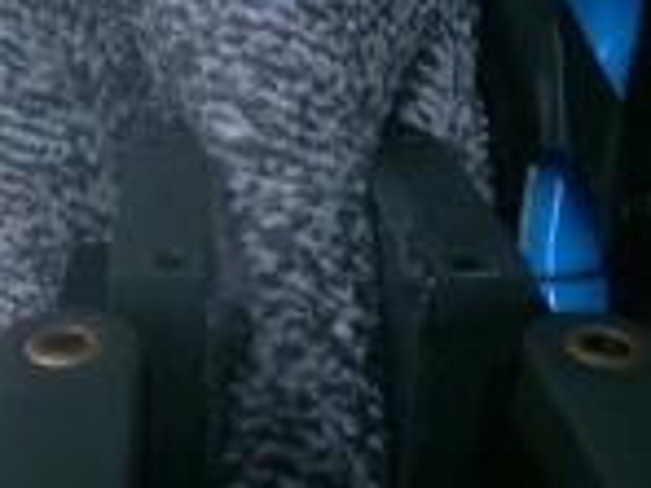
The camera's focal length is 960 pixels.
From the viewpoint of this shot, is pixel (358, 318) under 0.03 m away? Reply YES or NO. NO.
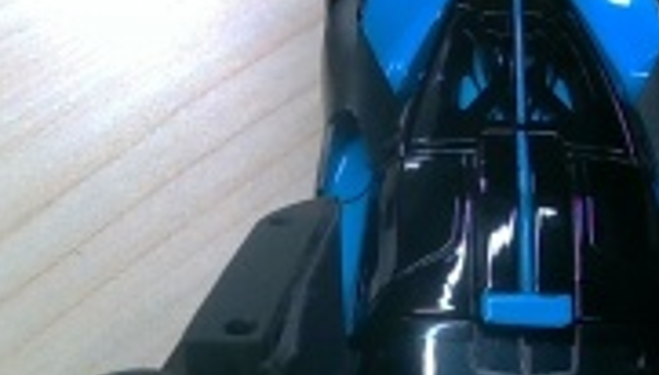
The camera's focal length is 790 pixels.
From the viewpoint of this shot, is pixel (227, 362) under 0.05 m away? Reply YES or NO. NO.
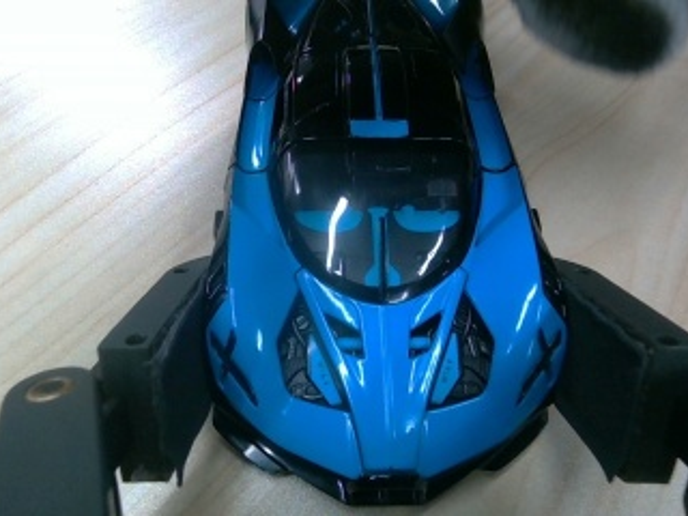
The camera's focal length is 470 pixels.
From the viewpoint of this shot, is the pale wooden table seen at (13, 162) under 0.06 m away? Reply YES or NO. NO.
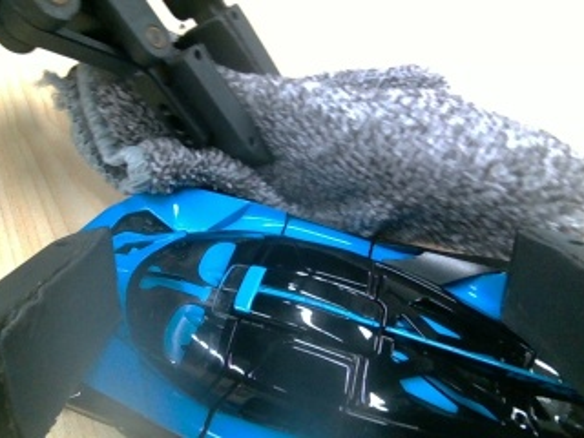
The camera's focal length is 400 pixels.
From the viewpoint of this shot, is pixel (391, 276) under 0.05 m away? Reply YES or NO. NO.
